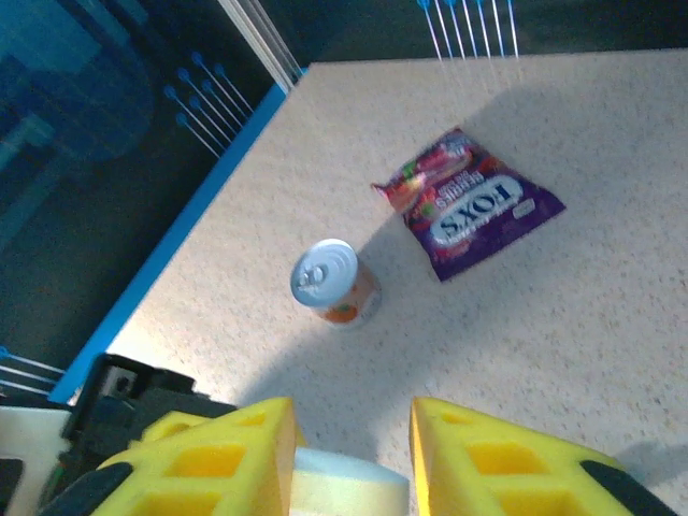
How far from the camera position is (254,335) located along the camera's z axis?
0.50 metres

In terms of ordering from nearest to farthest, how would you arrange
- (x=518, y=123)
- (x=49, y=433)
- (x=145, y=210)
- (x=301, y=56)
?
(x=49, y=433) < (x=518, y=123) < (x=145, y=210) < (x=301, y=56)

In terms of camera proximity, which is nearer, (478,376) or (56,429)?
(56,429)

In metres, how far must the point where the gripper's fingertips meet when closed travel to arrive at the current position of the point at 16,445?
0.13

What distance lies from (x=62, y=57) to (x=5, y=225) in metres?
0.23

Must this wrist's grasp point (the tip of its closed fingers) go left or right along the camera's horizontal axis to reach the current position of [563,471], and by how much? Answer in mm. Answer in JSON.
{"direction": "right", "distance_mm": 30}

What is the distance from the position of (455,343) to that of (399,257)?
0.12 metres

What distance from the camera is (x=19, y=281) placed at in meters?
0.57

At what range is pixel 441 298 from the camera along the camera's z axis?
41.2 centimetres

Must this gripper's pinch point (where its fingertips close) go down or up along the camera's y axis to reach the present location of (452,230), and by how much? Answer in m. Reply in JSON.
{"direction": "up", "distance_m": 0.065}

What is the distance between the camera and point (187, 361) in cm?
52.6

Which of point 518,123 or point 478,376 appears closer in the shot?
point 478,376

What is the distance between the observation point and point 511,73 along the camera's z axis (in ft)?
1.71

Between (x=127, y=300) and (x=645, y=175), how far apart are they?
2.308 feet

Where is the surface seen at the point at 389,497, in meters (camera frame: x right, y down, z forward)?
(0.010, 0.054, 0.097)

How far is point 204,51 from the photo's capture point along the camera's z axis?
0.69m

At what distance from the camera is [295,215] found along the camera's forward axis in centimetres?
57.2

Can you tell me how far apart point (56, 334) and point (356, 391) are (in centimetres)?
49.8

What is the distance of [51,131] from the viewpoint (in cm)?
55.7

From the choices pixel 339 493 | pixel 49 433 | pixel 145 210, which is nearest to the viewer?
pixel 339 493

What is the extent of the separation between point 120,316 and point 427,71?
1.950 feet

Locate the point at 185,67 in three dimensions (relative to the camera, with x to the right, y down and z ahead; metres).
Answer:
(-0.257, -0.313, 0.670)

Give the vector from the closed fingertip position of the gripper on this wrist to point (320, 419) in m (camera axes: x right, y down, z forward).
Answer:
(-0.025, 0.117, 0.312)

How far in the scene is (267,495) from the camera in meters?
0.06

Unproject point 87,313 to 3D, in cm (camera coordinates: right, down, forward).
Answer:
(-40.4, 8.0, 65.3)

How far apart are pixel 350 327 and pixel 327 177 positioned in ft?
0.77
